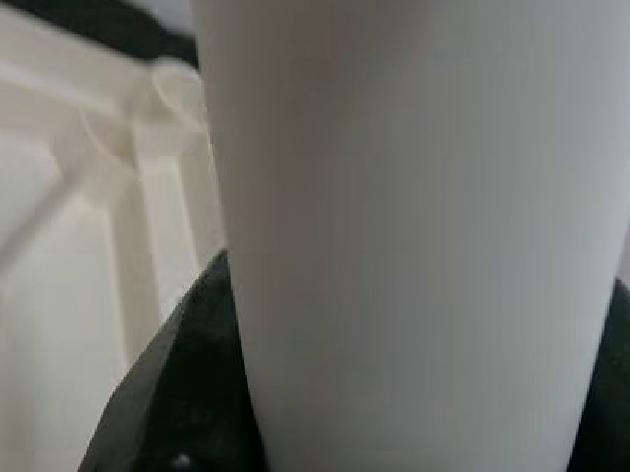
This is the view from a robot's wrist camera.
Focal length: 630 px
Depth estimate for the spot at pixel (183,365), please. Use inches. 2.5
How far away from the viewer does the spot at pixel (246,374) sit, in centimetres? 6.3
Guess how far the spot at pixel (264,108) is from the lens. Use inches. 2.2
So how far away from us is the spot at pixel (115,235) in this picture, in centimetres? 33.3
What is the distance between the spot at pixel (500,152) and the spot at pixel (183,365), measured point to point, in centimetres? 3.6
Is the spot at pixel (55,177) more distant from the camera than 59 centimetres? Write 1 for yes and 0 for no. 0
